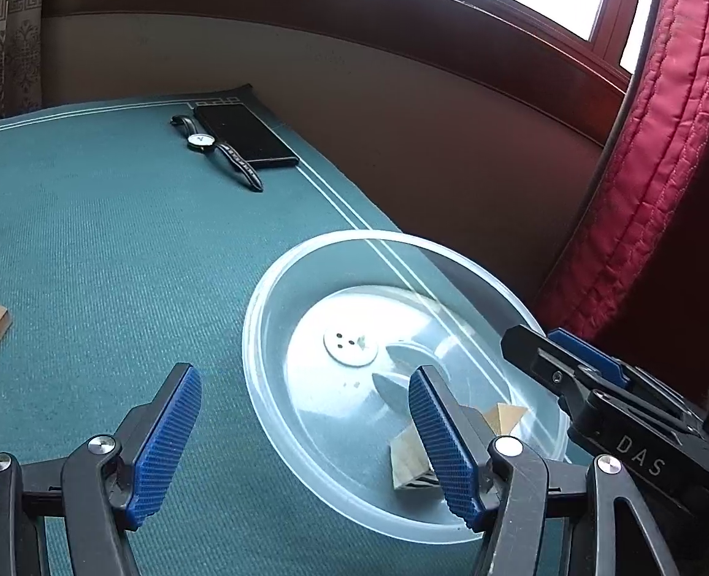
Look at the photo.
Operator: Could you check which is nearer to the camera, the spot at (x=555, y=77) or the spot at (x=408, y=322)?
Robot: spot at (x=408, y=322)
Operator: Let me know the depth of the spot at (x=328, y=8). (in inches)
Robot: 17.1
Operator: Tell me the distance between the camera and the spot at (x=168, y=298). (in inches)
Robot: 9.0
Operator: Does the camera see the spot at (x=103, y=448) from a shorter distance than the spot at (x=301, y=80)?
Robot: Yes
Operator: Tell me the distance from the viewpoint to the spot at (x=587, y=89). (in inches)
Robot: 18.7
